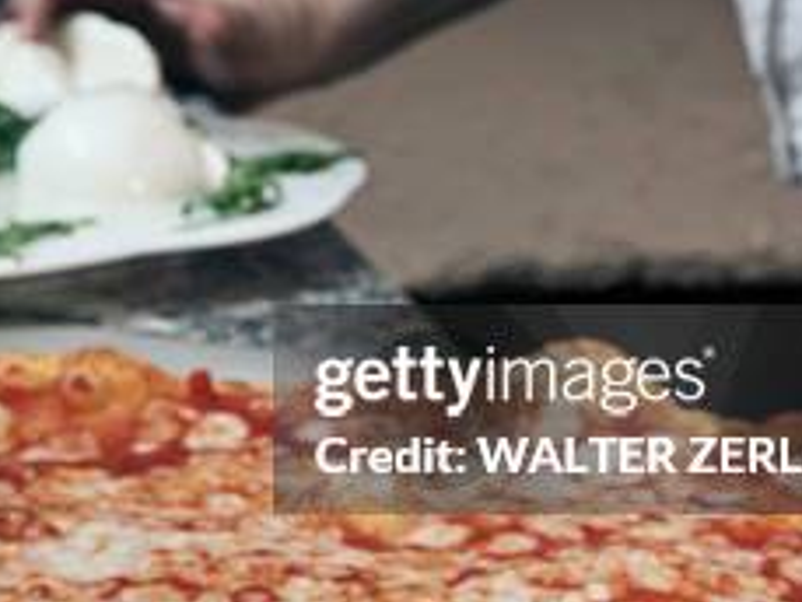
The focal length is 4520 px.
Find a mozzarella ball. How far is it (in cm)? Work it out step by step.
Pixel: (113, 155)
Edges: (19, 166), (211, 145)
Size in pixels = √((211 - 19)² + (166 - 145)²) = 193 px
Physical size ≈ 7.1 cm
Depth = focal length × physical size / size in pixels = 4520 × 7.1 / 193 = 166.3 cm
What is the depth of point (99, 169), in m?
1.658
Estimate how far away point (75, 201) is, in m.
1.654
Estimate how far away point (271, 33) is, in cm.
193.5
